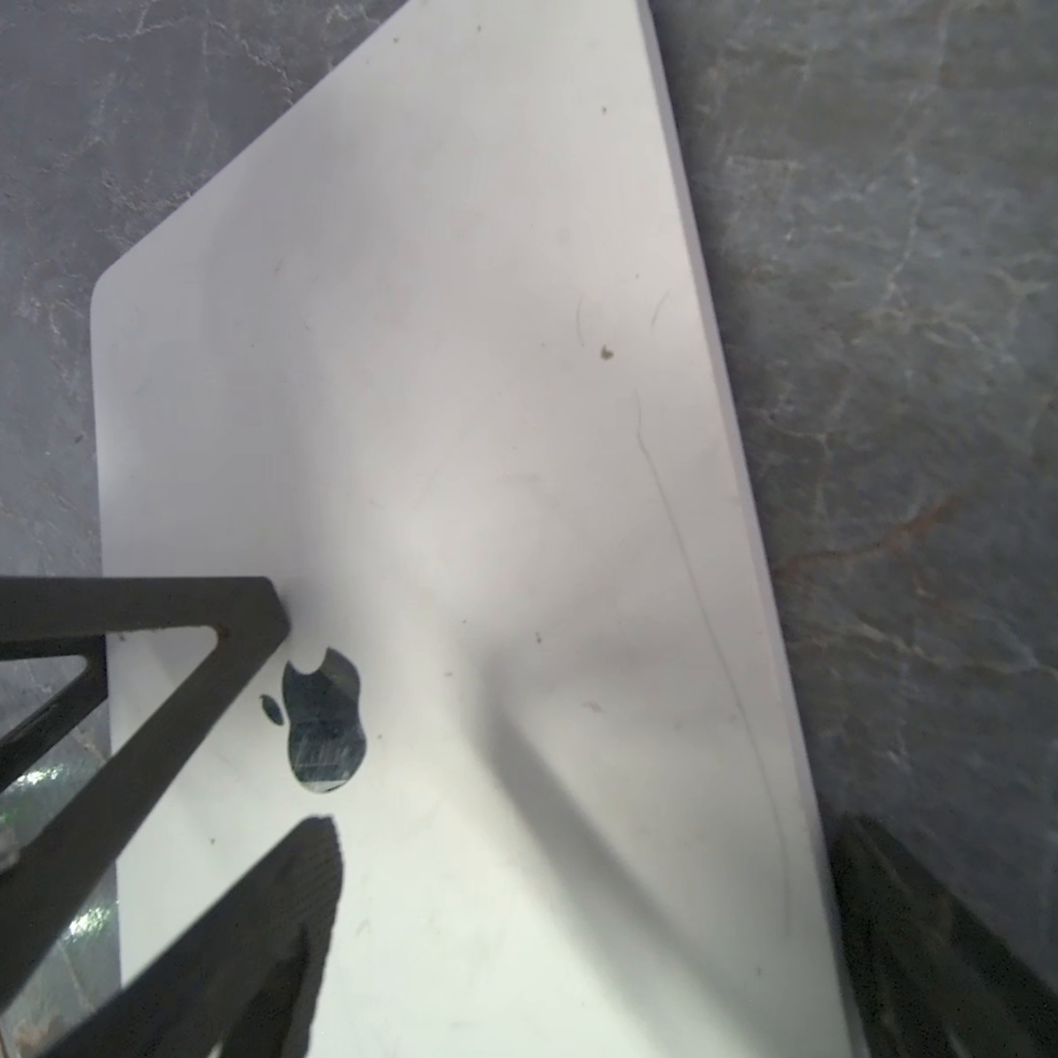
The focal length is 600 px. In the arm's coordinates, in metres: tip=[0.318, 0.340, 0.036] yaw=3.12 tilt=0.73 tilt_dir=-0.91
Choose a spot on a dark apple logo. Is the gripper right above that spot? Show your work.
Dark apple logo: pixel (325, 718)
Going straight down, the gripper lands at: (628, 818)
Gap right in the picture ≈ -0.080 m
Gap up in the picture ≈ 0.008 m
Picture right, in the arm's axes = (cos(yaw), sin(yaw)) = (cos(3.12), sin(3.12)) = (-1.000, 0.022)
Picture up, in the arm's axes = (-sin(yaw), cos(yaw)) = (-0.022, -1.000)
Move = gap right × picture right + gap up × picture up = -0.080 × (-1.000, 0.022) + 0.008 × (-0.022, -1.000) = (0.080, -0.010) m
Goal = tip + move = (0.318, 0.340) + (0.080, -0.010) = (0.398, 0.330) m
Length of the move = √(0.080² + (-0.010)²) = 0.081 m
Lined up (within 0.02 m)? 0.081 ≥ 0.02, so no
